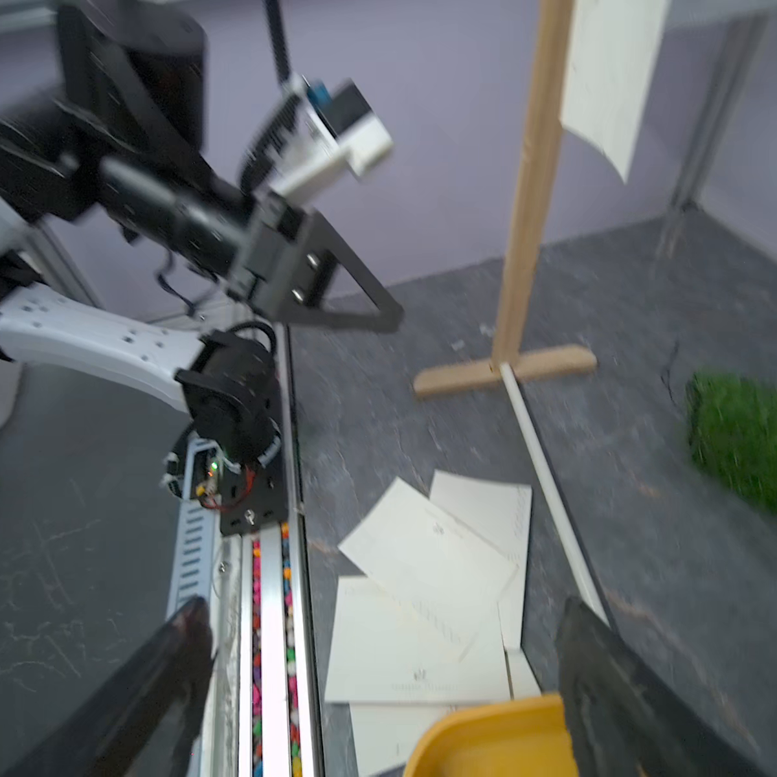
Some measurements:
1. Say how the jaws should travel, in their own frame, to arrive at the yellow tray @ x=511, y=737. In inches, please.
3.6 inches to the right; 10.2 inches down; 4.2 inches forward.
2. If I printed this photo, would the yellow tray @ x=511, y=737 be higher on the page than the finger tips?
No.
